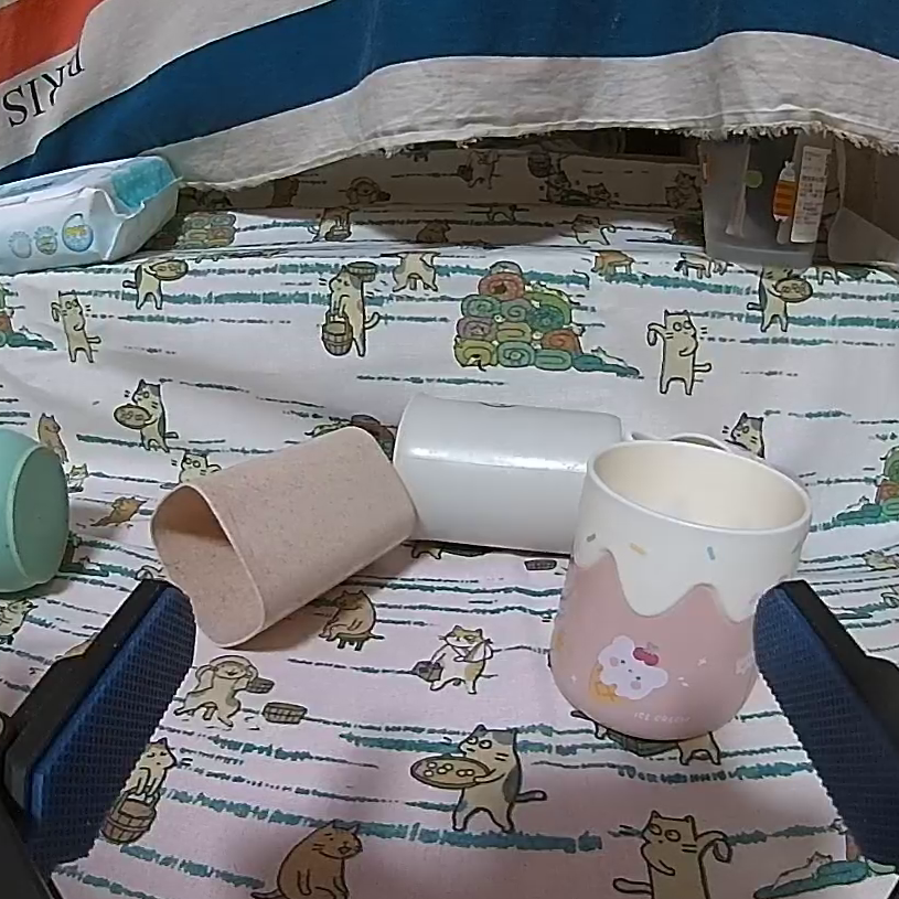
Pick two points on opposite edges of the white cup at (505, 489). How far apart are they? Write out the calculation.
True size ≈ 7.3 cm
Edges: (499, 547), (514, 405)
Size in pixels = √((514 - 499)² + (547 - 405)²) = 143 px
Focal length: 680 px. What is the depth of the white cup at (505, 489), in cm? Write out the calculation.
Distance from the camera = focal length × true size / size in pixels = 680 × 7.3 / 143 = 34.7 cm
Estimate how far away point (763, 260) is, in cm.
38.6
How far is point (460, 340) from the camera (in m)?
0.398
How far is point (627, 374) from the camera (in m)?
0.404
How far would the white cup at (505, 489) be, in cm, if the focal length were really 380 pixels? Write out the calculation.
Distance from the camera = focal length × true size / size in pixels = 380 × 7.3 / 143 = 19.4 cm
